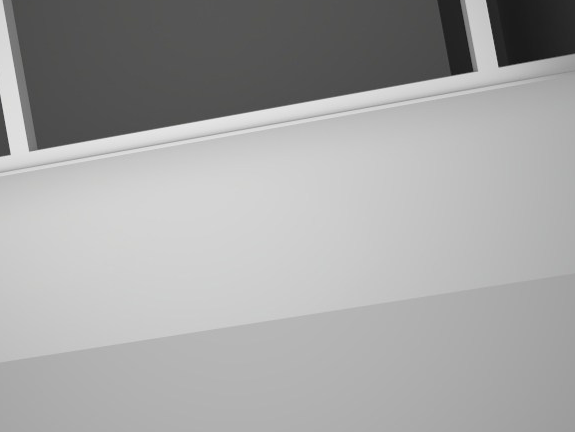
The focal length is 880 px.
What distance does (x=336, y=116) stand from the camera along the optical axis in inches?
140

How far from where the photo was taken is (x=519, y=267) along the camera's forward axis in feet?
12.9

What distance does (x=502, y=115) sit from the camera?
3837 mm

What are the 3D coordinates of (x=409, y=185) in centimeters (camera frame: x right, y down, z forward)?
(53, -13, 390)

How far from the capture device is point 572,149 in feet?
12.6

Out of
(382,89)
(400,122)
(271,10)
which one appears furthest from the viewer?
(271,10)

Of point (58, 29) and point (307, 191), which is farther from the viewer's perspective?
point (58, 29)

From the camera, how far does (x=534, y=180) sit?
3.88 meters

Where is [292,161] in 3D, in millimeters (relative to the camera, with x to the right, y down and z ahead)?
(25, -238, 3905)

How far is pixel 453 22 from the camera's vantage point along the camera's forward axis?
1289cm

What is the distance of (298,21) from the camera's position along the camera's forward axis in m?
9.06

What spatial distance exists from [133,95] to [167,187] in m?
5.53

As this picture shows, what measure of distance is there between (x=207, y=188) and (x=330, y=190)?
549 mm

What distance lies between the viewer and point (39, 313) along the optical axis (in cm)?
406

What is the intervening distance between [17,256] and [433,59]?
601cm

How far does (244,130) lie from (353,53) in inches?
226

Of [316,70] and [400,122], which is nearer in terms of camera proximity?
[400,122]

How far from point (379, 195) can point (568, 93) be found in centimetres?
92

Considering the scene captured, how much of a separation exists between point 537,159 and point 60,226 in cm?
213

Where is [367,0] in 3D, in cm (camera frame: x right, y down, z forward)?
(85, -222, 900)

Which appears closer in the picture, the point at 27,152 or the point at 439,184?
the point at 27,152

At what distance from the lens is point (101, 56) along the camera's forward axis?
9193mm

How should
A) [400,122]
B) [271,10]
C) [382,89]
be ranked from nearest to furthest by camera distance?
[382,89]
[400,122]
[271,10]
